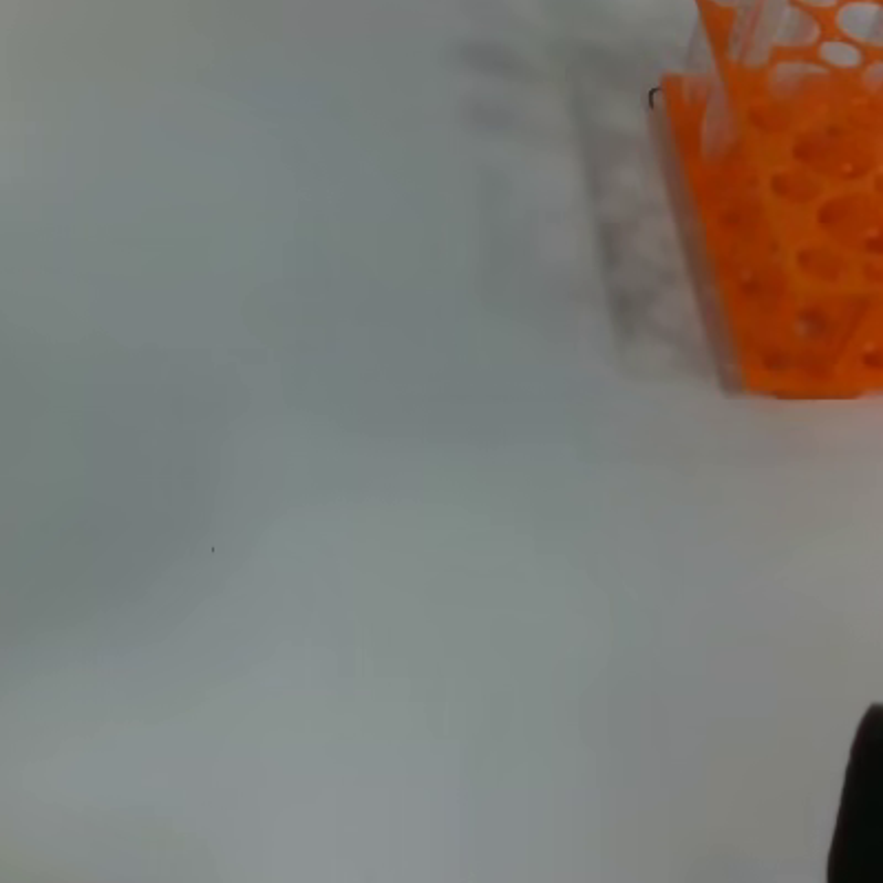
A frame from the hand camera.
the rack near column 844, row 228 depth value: 40.5 cm
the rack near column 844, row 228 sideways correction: 16.3 cm right
